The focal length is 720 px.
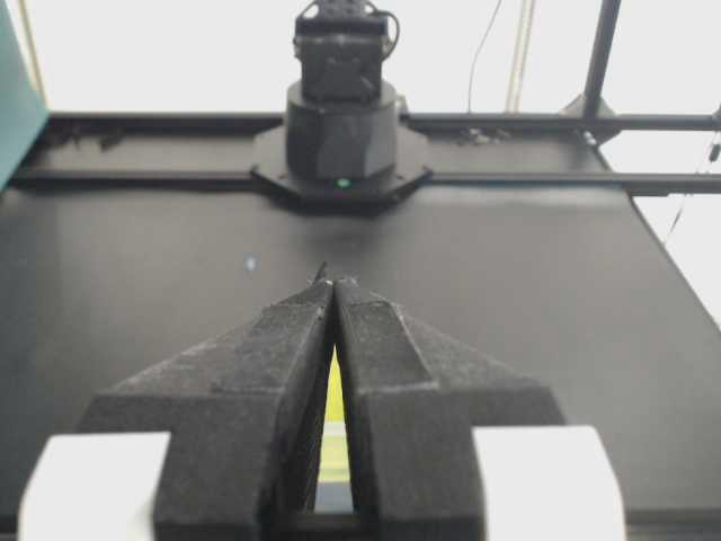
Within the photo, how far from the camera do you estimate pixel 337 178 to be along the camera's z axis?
707mm

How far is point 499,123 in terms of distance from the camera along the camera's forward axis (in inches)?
35.12

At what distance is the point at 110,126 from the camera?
34.49 inches
